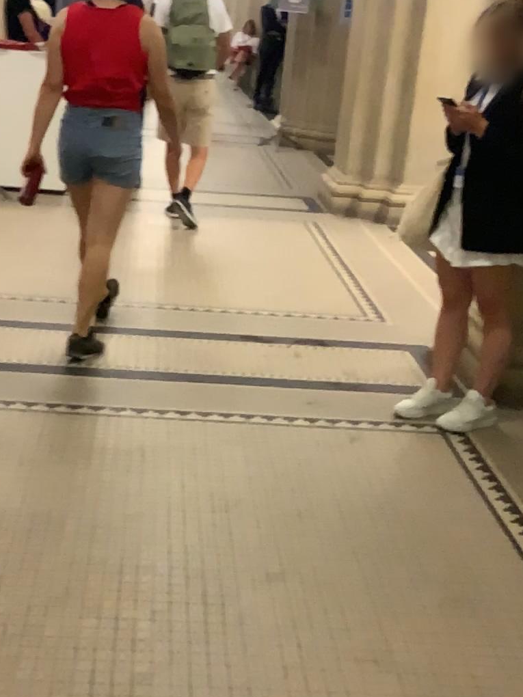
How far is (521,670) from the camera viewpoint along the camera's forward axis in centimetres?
260

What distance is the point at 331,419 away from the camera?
4.11m

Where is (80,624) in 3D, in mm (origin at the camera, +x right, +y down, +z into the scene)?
(-435, 665, 2605)

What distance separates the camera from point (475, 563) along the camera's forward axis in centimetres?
312

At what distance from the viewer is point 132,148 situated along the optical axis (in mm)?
4445

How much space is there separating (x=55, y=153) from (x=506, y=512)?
91.8 inches

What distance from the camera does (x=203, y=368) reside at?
4.52 m

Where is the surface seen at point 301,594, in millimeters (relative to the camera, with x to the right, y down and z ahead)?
(103, 641, 2853)

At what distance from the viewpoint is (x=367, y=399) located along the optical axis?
171 inches

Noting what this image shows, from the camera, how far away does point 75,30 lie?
170 inches

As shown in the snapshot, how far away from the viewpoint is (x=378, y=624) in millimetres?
2746

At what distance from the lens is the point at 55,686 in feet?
7.74

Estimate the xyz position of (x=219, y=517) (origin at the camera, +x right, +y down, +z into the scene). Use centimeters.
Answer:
(-13, 50, 324)
